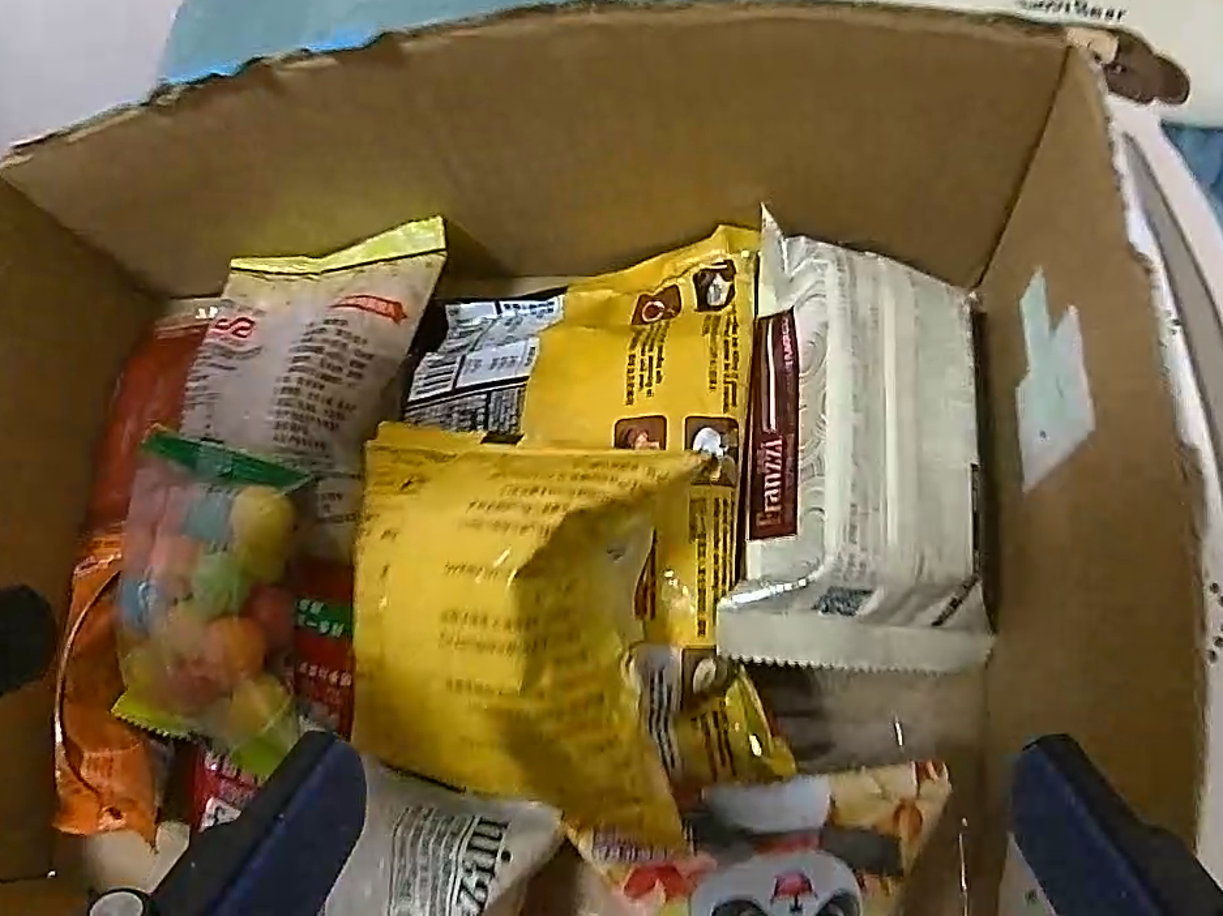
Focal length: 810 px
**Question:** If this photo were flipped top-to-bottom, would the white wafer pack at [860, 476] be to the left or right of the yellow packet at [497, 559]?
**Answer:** right

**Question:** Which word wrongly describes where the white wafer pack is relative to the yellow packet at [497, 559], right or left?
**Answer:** left

